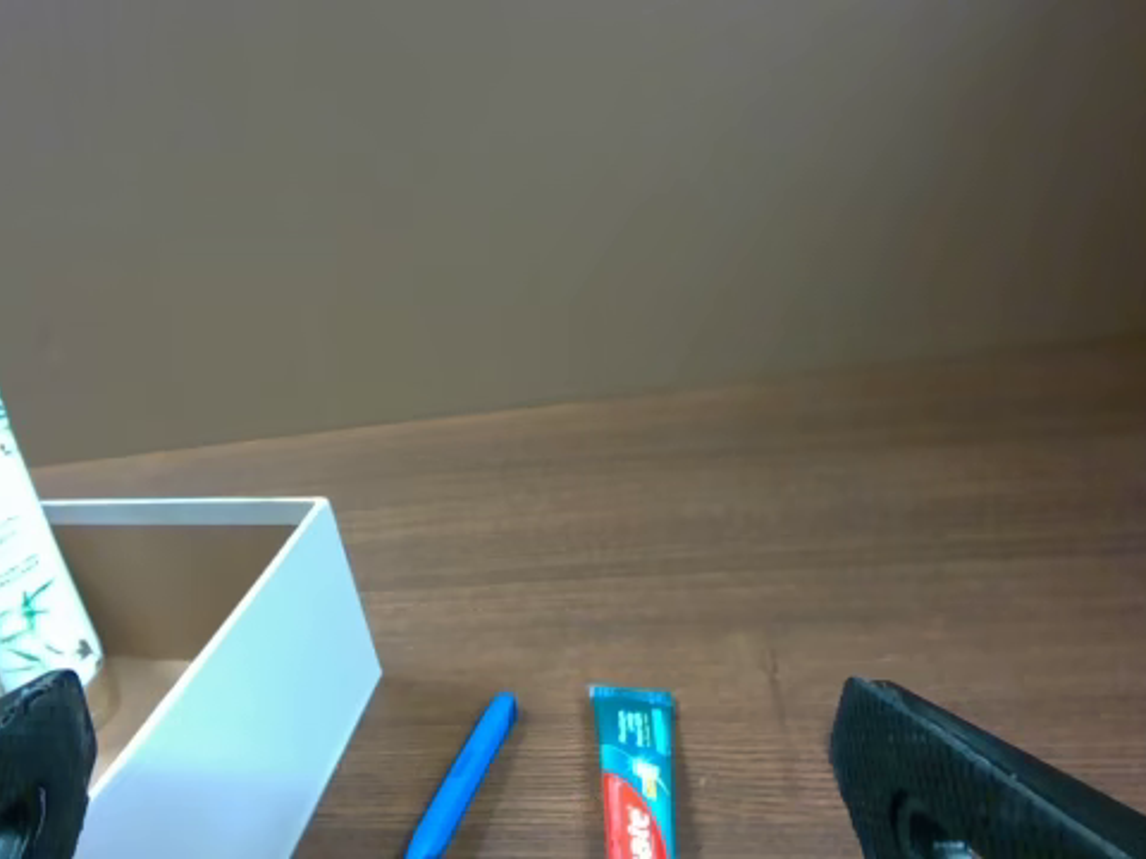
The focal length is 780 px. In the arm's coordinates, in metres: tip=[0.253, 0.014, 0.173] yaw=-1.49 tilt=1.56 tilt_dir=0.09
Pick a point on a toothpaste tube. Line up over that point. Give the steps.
Toothpaste tube: pixel (636, 712)
Where the gripper would land: below the picture
Offset right in the picture ≈ 0.033 m
Offset up in the picture ≈ 0.167 m
Picture right, in the arm's axes = (cos(yaw), sin(yaw)) = (cos(-1.49), sin(-1.49)) = (0.081, -0.997)
Picture up, in the arm's axes = (-sin(yaw), cos(yaw)) = (0.997, 0.081)
Move = offset right · picture right + offset up · picture up = 0.033 · (0.081, -0.997) + 0.167 · (0.997, 0.081) = (0.169, -0.019) m
Goal = tip + move = (0.253, 0.014) + (0.169, -0.019) = (0.422, -0.005) m
Distance to move = √(0.169² + (-0.019)²) = 0.170 m
Lined up to begin with (within 0.02 m)? 0.170 ≥ 0.02, so no
